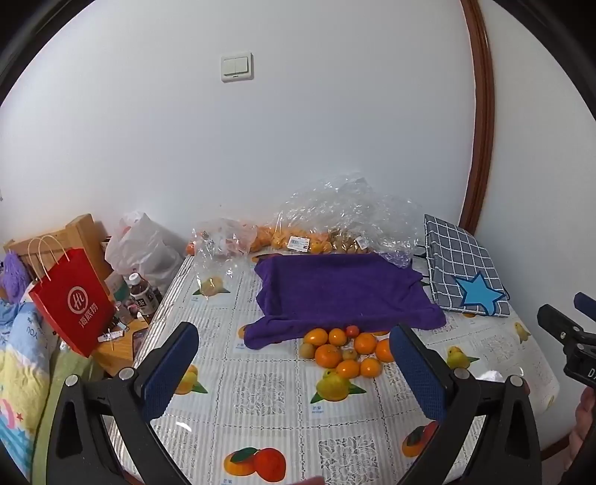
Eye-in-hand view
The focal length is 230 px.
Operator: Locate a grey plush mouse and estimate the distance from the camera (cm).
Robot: No grey plush mouse in view
Operator: Point to a white plastic bag.
Robot: (142, 246)
Operator: Does the camera see the point at (223, 234) from a shorter distance than the point at (289, 319)? Write 1 for yes and 0 for no.
Robot: 0
Operator: Checking: how far is the blue star at pixel (480, 293) from my camera right now?
Robot: 43.0 cm
Operator: So how far away from us is the purple towel at pixel (343, 289) in this picture?
Robot: 49.8 cm
